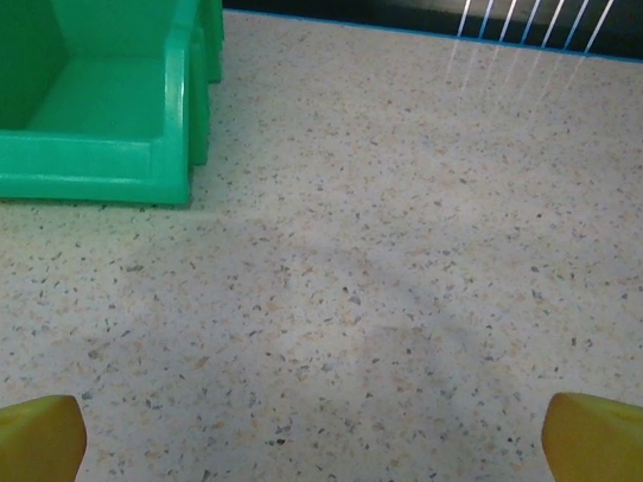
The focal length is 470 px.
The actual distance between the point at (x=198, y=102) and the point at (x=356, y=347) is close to 131 millimeters.
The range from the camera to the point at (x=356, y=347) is 192 millimeters.
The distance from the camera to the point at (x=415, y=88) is 334 millimeters.
